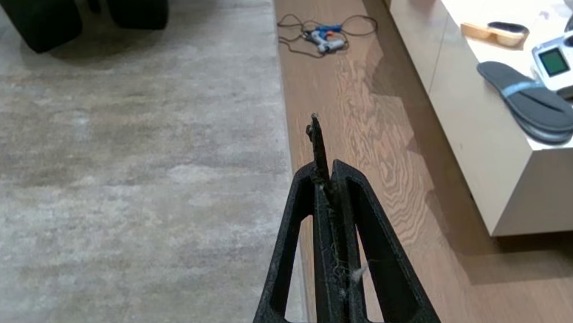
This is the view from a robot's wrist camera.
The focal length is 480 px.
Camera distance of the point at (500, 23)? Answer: ~119.2cm
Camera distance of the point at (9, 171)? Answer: ~148.2cm
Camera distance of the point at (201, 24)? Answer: ~209.8cm
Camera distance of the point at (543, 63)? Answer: ~109.0cm
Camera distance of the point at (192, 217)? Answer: ~134.3cm
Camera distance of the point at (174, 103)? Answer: ~171.4cm
